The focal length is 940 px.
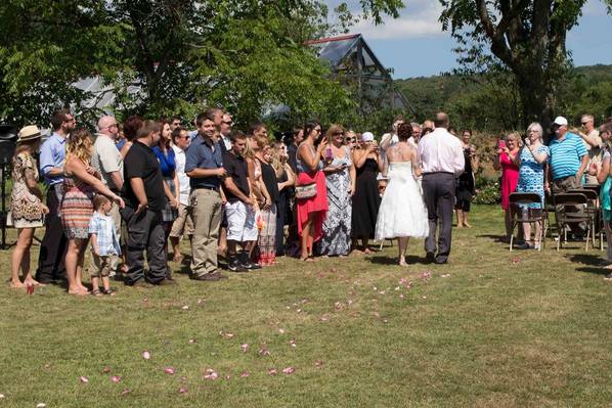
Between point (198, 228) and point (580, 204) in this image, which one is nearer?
point (198, 228)

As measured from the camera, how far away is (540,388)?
6.73 metres

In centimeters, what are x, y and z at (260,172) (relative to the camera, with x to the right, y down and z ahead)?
(-64, -45, 1329)

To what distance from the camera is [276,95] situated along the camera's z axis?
1894 cm

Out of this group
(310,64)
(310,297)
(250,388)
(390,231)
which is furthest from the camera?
(310,64)

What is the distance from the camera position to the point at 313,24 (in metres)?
36.3

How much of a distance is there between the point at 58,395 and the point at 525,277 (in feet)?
21.8

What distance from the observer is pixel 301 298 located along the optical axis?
1065 cm

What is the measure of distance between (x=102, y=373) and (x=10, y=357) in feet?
3.37

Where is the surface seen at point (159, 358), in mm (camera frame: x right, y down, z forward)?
(-1191, 1255, 7824)

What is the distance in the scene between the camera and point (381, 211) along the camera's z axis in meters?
13.0

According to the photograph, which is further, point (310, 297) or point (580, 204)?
point (580, 204)

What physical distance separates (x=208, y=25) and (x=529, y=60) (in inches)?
338

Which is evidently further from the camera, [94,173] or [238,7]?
[238,7]

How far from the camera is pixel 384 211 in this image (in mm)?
12889

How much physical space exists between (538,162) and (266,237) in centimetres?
427

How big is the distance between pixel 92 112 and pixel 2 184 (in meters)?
3.68

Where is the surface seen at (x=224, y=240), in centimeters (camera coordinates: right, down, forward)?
(-123, 55, 1440)

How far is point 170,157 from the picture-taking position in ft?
40.2

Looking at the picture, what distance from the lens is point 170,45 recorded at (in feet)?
66.1

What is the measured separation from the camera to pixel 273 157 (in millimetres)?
14278

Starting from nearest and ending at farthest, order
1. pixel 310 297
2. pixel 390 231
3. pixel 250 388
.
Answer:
1. pixel 250 388
2. pixel 310 297
3. pixel 390 231

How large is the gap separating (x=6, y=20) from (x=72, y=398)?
542 inches
